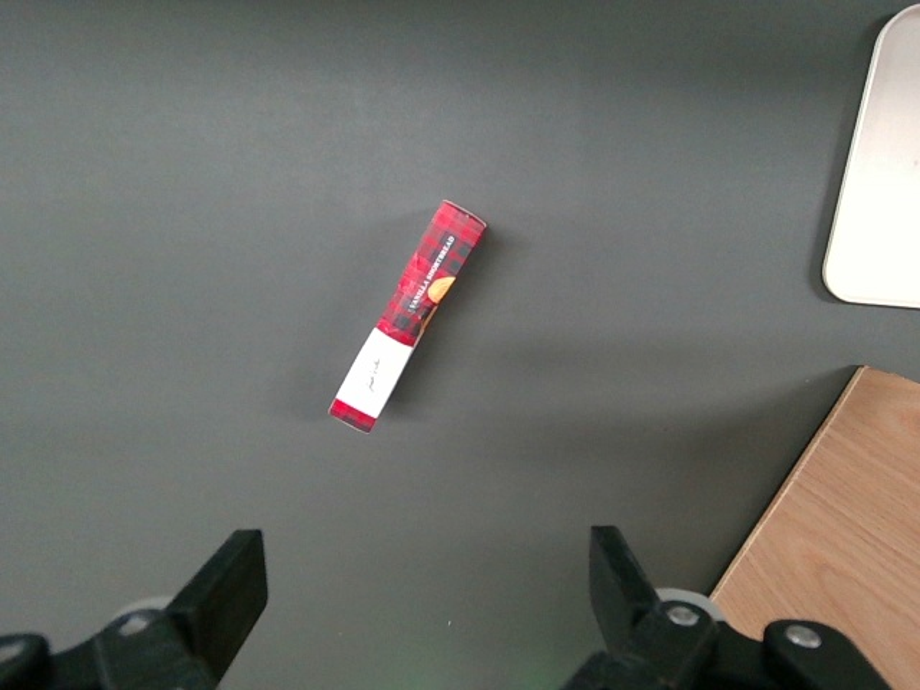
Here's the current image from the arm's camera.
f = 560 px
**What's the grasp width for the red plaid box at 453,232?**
4 centimetres

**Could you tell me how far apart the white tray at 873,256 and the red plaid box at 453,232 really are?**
43 centimetres

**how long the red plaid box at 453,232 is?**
21 centimetres

